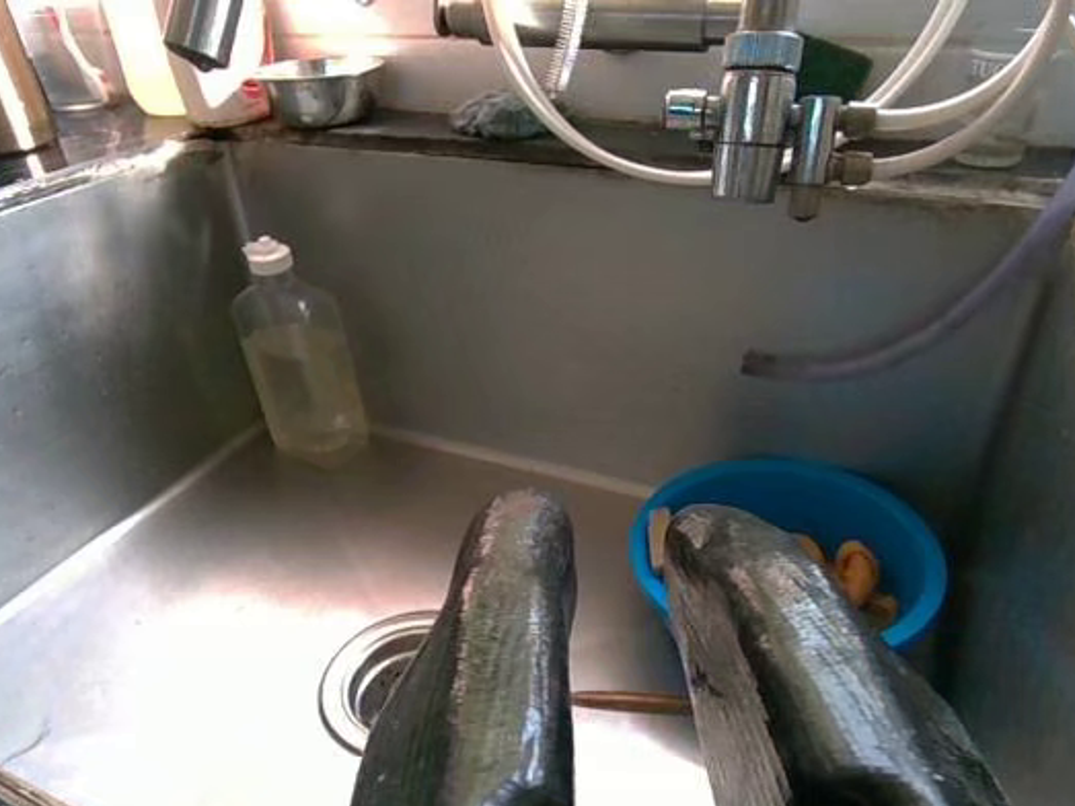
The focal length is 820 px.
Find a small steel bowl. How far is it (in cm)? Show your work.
Pixel: (317, 93)
Edge pixels: (268, 93), (373, 93)
Size in pixels = 373 - 268 = 105 px
Actual size ~ 7.0 cm
Depth = focal length * actual size / size in pixels = 820 * 7.0 / 105 = 54.7 cm
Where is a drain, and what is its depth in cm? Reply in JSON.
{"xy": [368, 667], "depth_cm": 47.1}
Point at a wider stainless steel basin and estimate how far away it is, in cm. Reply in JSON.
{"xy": [112, 615], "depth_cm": 50.2}
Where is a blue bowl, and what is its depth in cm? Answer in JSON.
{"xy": [821, 502], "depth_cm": 47.7}
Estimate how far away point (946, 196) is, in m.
0.387
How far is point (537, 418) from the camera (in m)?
0.584
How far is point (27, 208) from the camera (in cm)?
46.9
